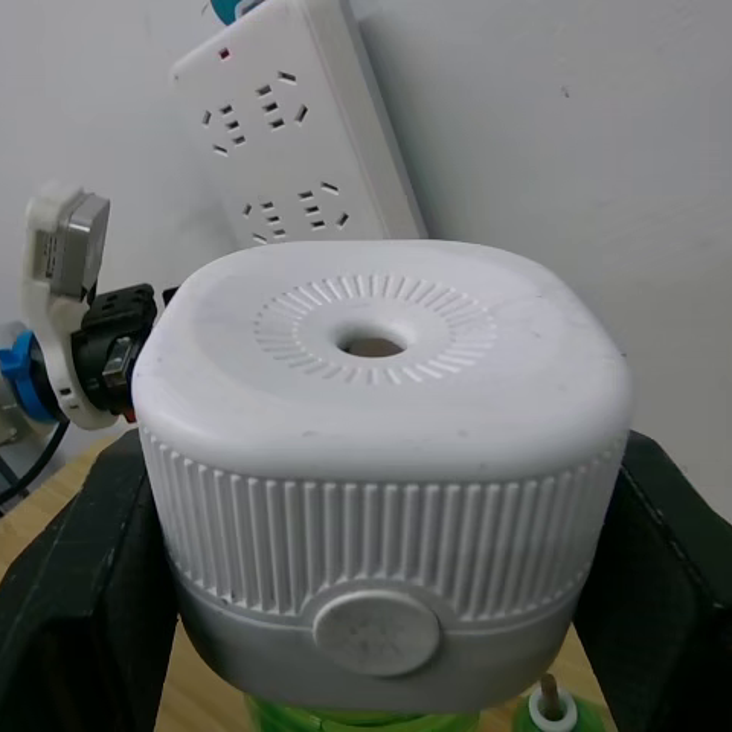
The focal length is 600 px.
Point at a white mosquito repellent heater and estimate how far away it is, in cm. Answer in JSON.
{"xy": [386, 423], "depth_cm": 5.7}
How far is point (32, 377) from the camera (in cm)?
27.8
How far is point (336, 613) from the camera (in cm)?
6.2
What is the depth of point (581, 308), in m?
0.077
